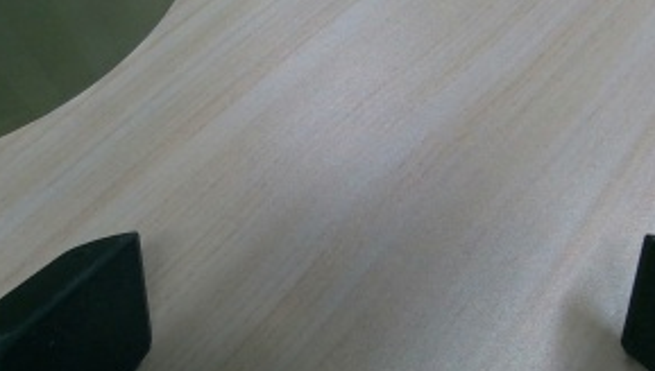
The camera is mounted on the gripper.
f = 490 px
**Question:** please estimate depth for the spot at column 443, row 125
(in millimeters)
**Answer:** 121 mm

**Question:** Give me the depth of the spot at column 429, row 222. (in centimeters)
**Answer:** 10.7 cm

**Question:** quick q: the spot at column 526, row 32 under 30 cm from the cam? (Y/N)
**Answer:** Y

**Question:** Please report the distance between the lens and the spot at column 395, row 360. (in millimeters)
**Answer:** 93 mm

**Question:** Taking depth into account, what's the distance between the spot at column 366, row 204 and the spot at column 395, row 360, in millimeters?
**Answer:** 35 mm

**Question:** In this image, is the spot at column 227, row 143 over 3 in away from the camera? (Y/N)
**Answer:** Y

